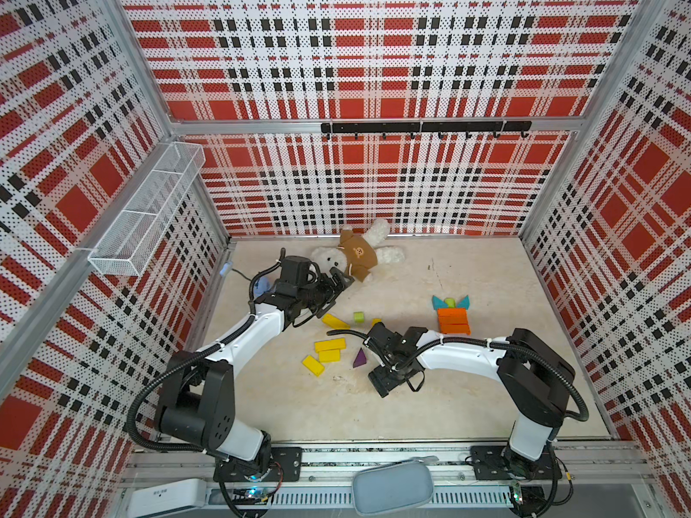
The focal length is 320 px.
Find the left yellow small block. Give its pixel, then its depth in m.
(314, 365), 0.906 m
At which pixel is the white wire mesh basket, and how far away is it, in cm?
(127, 249), 69.3 cm
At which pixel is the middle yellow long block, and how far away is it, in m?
(334, 344), 0.950 m
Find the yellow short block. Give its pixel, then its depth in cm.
(325, 356), 91.5 cm
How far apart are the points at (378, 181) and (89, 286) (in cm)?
83.9
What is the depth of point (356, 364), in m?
0.90
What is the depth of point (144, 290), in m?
0.82
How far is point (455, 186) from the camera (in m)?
1.13
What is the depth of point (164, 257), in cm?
90.7
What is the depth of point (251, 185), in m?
1.10
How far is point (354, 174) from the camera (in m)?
1.08
